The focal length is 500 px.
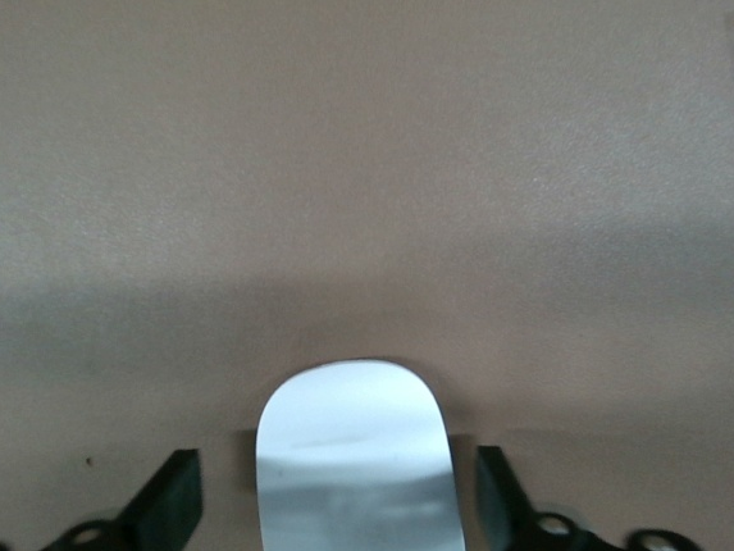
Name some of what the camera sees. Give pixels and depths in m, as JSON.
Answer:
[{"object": "mouse", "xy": [358, 473], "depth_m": 0.153}]

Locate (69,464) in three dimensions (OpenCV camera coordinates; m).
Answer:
(-0.098, 0.062, 0.164)

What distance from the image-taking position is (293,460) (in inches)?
6.05

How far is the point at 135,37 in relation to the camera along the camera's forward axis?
0.501ft

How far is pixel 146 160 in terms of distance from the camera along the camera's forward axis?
155 mm

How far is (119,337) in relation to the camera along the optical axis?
160mm

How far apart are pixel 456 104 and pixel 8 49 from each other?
0.14 metres

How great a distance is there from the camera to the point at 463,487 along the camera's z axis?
16.0 cm

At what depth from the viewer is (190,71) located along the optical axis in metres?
0.15

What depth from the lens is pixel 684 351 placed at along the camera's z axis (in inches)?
5.97

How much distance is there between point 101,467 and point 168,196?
3.61 inches

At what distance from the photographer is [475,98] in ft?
0.49

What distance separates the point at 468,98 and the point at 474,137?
0.01 meters

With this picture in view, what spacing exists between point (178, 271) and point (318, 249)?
45mm

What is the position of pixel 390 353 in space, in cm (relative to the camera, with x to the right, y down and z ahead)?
(0.7, 2.4, 15.6)
